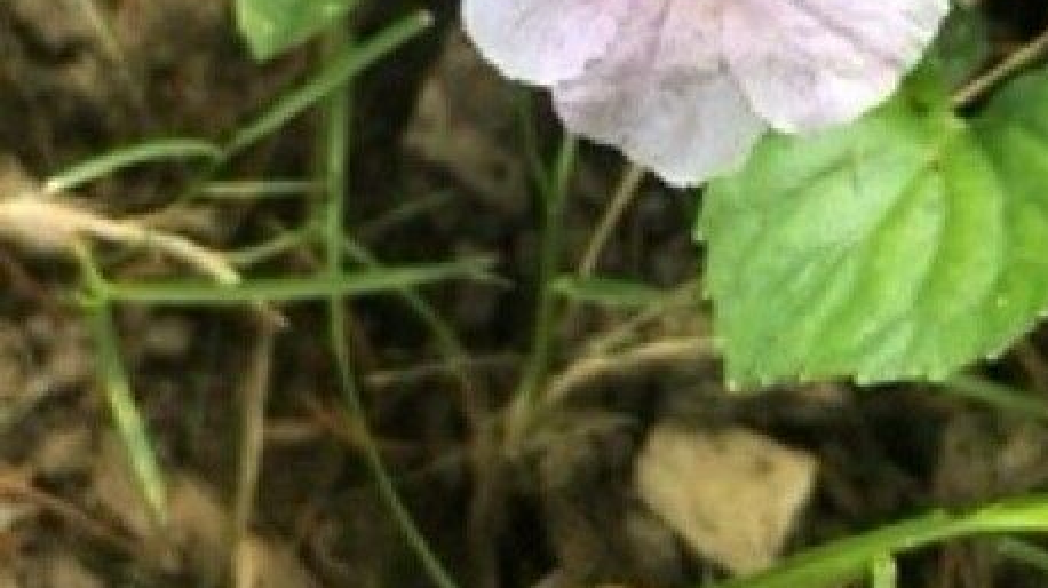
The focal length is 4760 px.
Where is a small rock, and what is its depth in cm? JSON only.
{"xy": [724, 490], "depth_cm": 48.2}
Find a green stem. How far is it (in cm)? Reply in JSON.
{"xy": [339, 305], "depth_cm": 49.1}
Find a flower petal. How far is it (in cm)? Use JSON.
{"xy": [827, 17], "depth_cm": 42.5}
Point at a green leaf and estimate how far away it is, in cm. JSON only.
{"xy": [923, 232], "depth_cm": 45.3}
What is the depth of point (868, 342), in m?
0.442
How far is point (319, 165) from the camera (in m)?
0.501
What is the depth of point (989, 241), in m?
0.450
